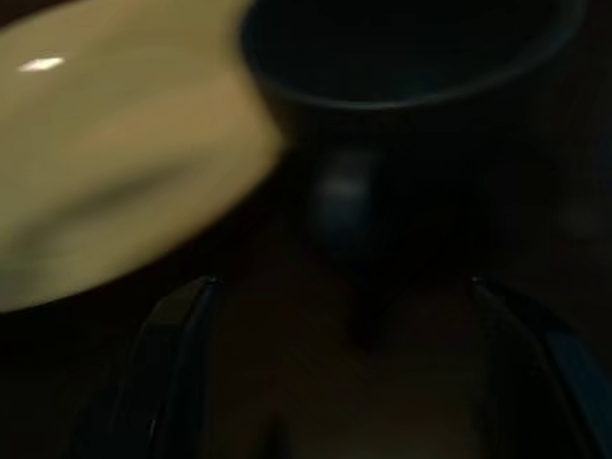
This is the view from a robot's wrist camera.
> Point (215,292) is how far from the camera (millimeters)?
I'd say 103 mm.
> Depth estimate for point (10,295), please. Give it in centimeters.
That's 17.2 cm.
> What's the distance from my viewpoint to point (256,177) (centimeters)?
It's 17.8 cm away.
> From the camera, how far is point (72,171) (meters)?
It's about 0.233 m away.
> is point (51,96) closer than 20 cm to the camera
No.
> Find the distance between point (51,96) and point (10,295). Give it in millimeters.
About 140 mm.
